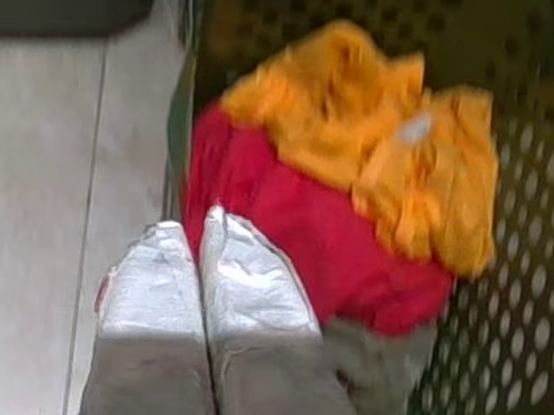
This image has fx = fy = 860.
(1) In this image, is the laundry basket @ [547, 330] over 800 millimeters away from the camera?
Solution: no
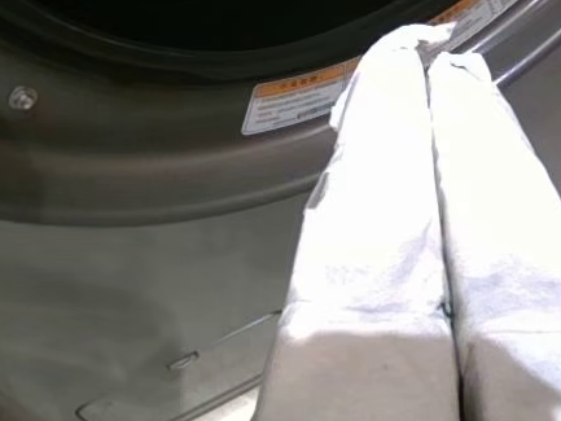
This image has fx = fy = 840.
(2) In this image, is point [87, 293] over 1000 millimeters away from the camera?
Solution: no
